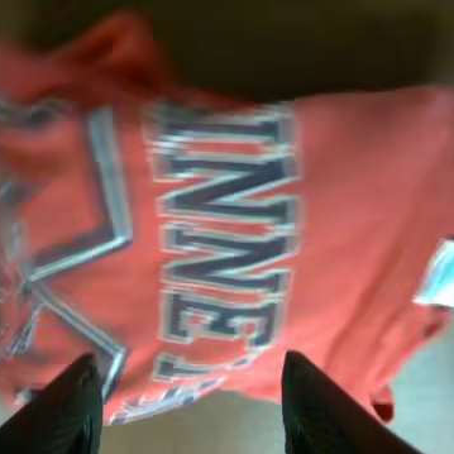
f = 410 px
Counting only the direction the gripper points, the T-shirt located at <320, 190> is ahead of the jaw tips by 5.7 centimeters.
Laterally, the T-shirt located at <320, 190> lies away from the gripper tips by 4.3 centimeters to the right.
